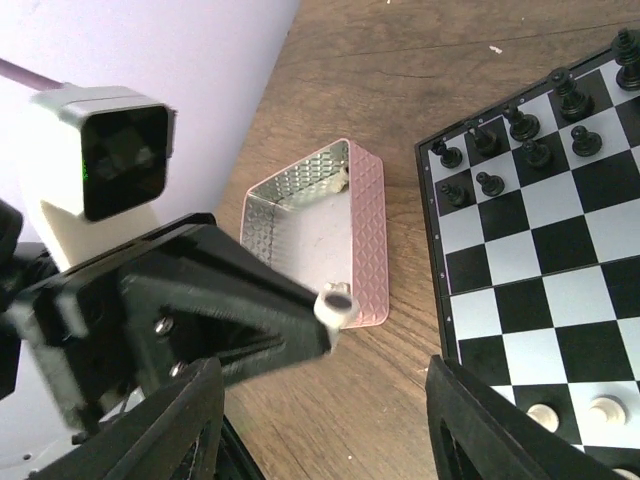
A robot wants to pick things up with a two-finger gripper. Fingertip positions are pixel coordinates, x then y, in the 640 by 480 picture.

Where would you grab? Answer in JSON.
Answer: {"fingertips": [[559, 143], [614, 143]]}

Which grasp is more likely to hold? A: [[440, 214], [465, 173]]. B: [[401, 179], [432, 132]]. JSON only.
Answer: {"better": "A", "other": "misses"}

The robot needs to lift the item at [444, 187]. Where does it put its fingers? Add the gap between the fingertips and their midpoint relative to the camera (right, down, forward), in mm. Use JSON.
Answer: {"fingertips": [[437, 197], [474, 192]], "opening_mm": 31, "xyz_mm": [106, -35, 302]}

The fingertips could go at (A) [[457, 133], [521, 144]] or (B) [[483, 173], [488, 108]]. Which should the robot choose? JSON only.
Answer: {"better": "B", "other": "blocked"}

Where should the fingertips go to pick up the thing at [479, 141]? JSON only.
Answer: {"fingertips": [[472, 174], [502, 106]]}

